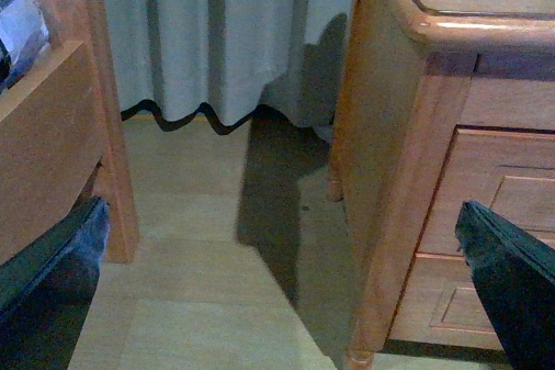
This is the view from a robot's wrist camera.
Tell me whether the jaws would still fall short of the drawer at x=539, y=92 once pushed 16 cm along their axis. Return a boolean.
True
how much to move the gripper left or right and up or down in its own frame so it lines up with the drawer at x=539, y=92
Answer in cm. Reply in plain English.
The sideways and vertical offset from the gripper's axis to the drawer at x=539, y=92 is 21.9 cm to the right and 7.6 cm down.
